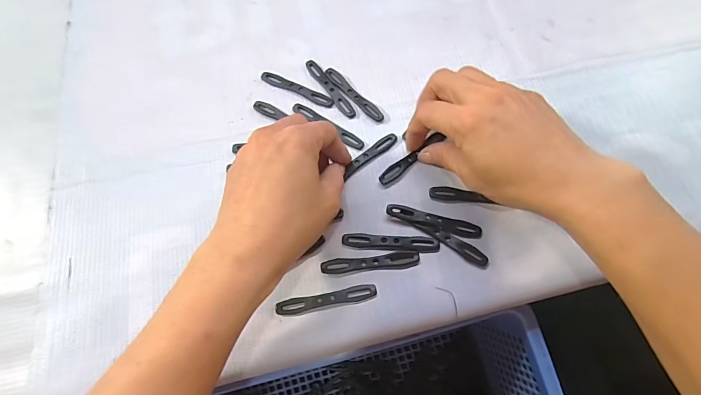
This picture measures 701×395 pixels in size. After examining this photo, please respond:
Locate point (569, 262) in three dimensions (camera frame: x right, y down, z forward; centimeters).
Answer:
(15.3, 4.6, 27.1)

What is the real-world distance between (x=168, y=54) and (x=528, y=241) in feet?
1.12

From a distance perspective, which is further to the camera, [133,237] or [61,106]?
[61,106]

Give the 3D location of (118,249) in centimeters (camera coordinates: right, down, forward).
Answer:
(-17.3, 3.9, 28.8)

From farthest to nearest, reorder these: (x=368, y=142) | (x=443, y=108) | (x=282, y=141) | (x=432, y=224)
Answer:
(x=368, y=142), (x=432, y=224), (x=443, y=108), (x=282, y=141)

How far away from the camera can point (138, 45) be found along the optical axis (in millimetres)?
355

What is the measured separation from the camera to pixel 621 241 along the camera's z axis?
20.3 centimetres

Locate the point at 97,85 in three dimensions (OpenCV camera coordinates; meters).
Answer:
(-0.222, -0.098, 0.341)

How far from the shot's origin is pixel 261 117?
32.6 centimetres

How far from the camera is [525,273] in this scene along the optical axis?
271 millimetres

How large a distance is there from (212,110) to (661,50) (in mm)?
390

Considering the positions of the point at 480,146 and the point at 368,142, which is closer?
the point at 480,146

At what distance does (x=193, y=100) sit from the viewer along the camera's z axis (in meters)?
0.33

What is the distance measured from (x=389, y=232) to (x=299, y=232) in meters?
0.09

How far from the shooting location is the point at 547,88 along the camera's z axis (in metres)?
0.33

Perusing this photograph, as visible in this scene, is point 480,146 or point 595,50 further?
point 595,50

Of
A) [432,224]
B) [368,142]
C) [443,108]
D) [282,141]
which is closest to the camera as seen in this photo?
[282,141]

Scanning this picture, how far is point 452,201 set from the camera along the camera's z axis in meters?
0.29

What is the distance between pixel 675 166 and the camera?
0.29 m

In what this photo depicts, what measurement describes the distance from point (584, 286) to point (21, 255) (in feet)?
1.34

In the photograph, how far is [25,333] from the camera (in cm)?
26.5

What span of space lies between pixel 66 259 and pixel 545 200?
33.0 cm

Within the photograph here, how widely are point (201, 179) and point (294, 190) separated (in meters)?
0.13
